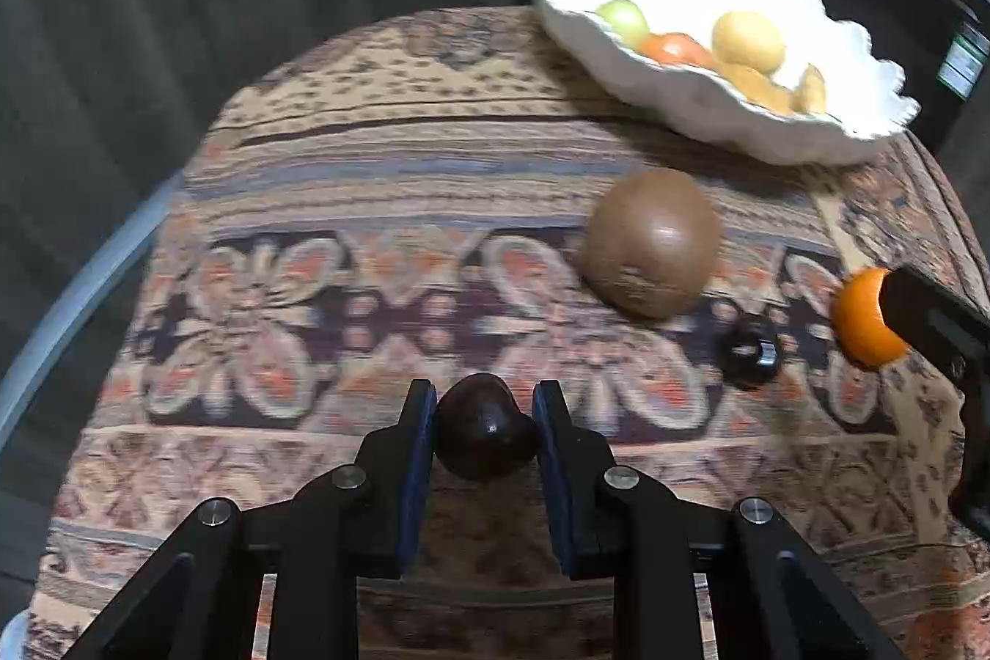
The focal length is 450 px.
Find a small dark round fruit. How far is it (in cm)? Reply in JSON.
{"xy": [482, 438], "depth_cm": 10.0}
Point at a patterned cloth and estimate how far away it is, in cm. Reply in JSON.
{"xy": [380, 209], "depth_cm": 21.4}
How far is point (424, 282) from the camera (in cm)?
19.0
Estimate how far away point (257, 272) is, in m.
0.194
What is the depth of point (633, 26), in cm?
23.8
